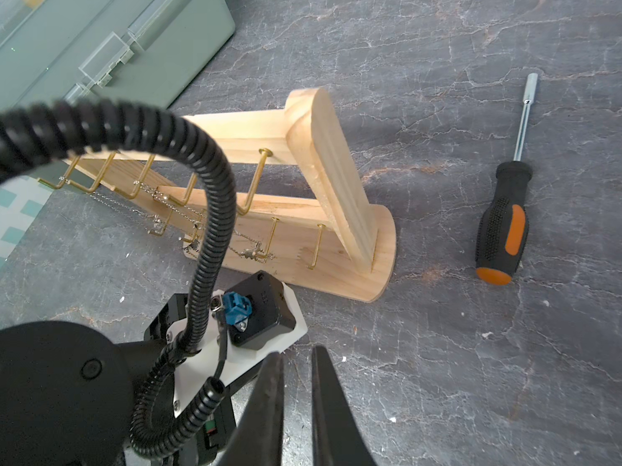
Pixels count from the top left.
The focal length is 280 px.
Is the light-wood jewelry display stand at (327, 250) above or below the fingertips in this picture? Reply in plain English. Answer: In the picture, the light-wood jewelry display stand at (327, 250) is above the fingertips.
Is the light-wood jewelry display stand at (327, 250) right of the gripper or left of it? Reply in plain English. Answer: Should be right.
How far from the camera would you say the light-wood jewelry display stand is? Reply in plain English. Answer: Maybe 28 centimeters.
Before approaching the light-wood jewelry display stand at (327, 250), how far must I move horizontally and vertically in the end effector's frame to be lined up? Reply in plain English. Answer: The gripper should go 3 centimeters to the right and 7 centimeters down.
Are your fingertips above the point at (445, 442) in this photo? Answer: Yes.
